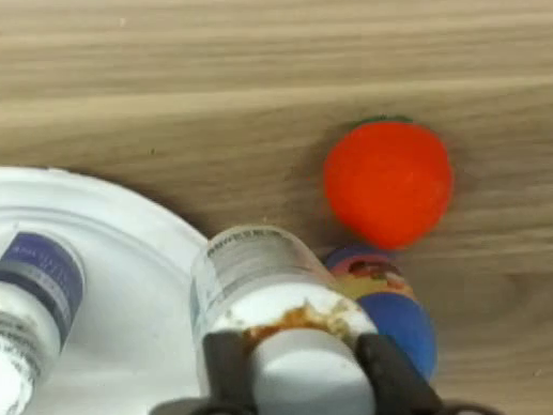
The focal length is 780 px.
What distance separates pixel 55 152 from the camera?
0.31 metres

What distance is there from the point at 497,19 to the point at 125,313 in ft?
0.60

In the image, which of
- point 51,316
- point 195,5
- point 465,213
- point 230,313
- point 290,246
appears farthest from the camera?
point 465,213

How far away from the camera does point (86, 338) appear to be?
0.33 metres

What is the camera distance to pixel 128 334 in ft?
1.09

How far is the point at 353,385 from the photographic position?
155 mm

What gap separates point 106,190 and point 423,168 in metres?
0.11

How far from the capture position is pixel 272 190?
318mm

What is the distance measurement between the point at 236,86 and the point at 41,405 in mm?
167

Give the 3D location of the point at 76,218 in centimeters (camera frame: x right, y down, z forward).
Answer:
(-7.8, 0.4, 30.1)

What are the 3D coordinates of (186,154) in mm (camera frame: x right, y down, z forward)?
(-36, -21, 311)

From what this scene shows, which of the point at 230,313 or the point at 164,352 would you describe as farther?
the point at 164,352

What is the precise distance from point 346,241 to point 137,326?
95mm

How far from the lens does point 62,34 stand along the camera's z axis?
29.4cm

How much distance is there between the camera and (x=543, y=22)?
1.002 ft

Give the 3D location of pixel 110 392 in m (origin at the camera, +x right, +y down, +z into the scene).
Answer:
(-0.074, 0.083, 0.340)

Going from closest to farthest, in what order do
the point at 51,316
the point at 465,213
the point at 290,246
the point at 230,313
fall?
the point at 230,313
the point at 290,246
the point at 51,316
the point at 465,213

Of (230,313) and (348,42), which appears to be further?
(348,42)

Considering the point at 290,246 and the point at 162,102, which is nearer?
the point at 290,246

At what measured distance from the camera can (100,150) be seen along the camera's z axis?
308mm

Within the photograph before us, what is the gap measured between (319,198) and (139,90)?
83 mm

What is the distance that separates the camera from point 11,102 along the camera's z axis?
30.0 centimetres

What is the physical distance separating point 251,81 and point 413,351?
0.387ft
